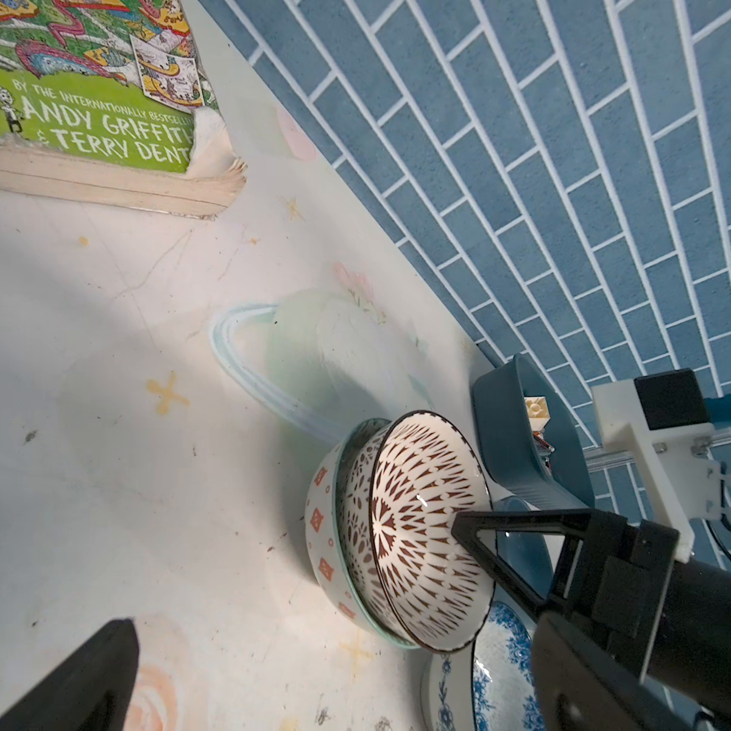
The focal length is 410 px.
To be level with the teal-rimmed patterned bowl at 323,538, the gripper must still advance 8.7 cm.
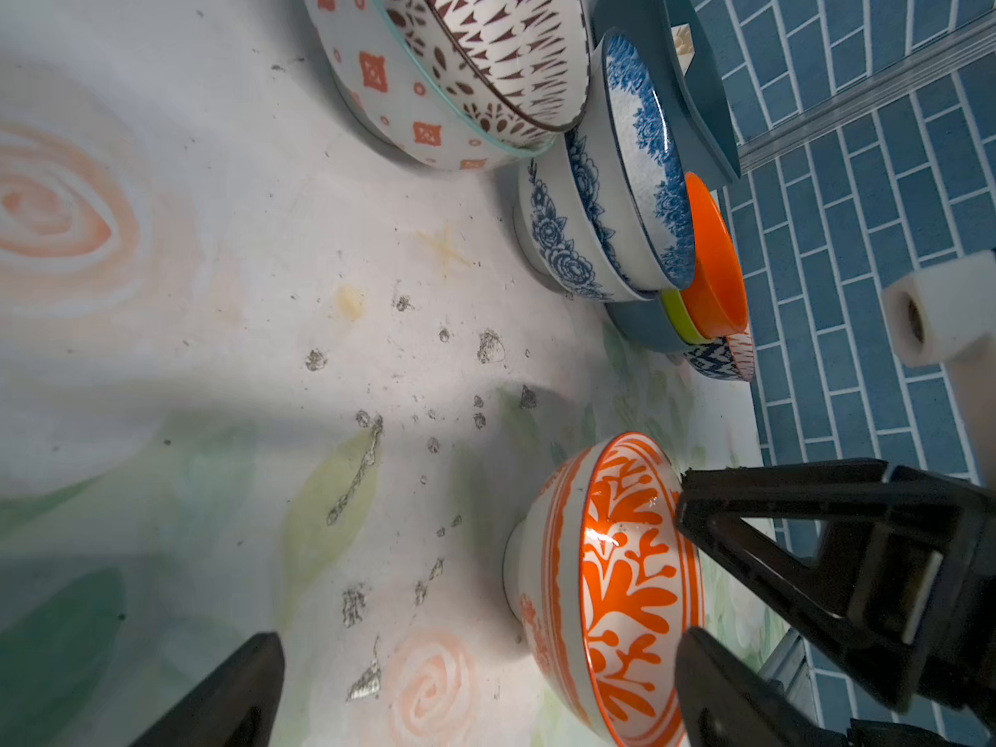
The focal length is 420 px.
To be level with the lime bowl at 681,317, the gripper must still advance 21.3 cm.
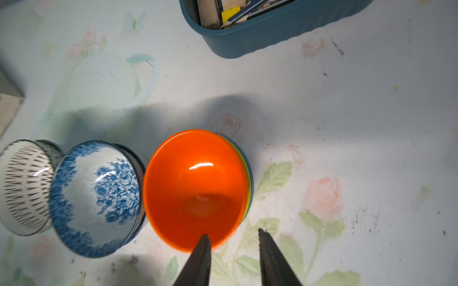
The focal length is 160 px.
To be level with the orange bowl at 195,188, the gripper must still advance 9.0 cm.
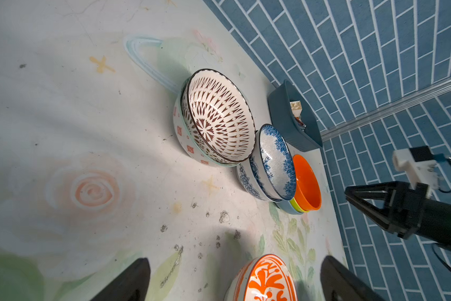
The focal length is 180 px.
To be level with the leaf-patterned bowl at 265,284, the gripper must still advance 8.6 cm.
